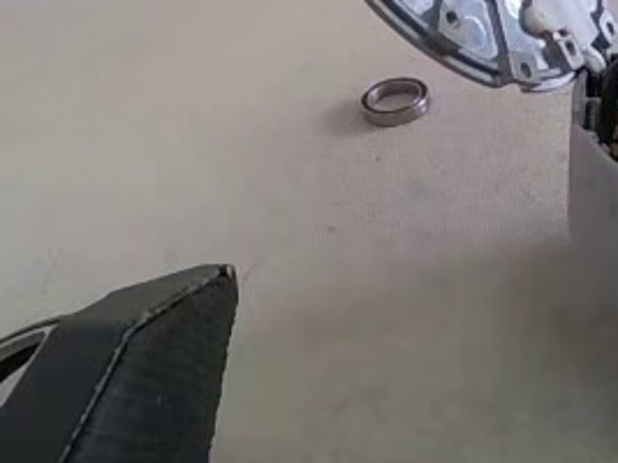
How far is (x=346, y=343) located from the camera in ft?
0.62

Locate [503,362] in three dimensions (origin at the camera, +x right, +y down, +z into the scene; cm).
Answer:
(3.7, 2.5, 17.2)

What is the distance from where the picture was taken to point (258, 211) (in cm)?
23.2

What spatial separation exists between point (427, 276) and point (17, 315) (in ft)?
0.31

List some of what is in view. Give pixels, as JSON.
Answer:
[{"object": "tiny loose washer ring", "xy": [394, 96]}]

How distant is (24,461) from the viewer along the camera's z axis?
0.07 m

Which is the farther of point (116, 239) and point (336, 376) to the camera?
point (116, 239)

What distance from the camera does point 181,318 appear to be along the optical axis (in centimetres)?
8.6

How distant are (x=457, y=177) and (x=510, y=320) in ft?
0.18

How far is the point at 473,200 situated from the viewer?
0.704 feet

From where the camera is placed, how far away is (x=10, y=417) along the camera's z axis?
70 mm

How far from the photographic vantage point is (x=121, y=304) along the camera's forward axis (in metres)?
0.09

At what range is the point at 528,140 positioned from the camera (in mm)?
229

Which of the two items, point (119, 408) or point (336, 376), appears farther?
point (336, 376)

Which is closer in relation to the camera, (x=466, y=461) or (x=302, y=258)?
(x=466, y=461)

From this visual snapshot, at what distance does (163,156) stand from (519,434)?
0.14 meters

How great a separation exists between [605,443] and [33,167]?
184 millimetres

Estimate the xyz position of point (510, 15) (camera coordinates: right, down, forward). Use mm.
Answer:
(35, -37, 155)
